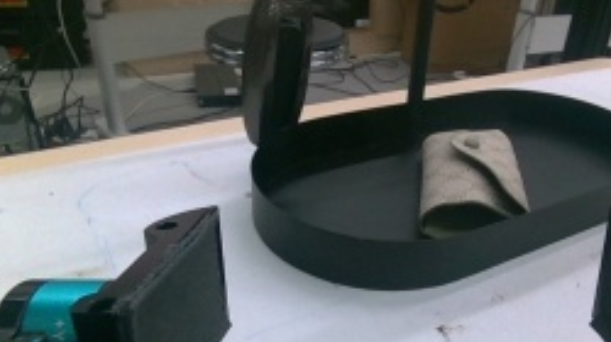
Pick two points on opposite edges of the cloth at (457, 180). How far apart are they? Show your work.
Physical size ≈ 5.9 cm
Endpoints: (421, 188), (517, 167)
Size in pixels = √((517 − 421)² + (188 − 167)²) = 98 px
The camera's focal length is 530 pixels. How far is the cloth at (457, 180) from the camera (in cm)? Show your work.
Depth = focal length × physical size / size in pixels = 530 × 5.9 / 98 = 31.9 cm
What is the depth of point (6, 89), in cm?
132.8
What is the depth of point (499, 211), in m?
0.286
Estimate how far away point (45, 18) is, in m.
2.215
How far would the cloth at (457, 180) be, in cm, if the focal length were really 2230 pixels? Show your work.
Depth = focal length × physical size / size in pixels = 2230 × 5.9 / 98 = 134.3 cm
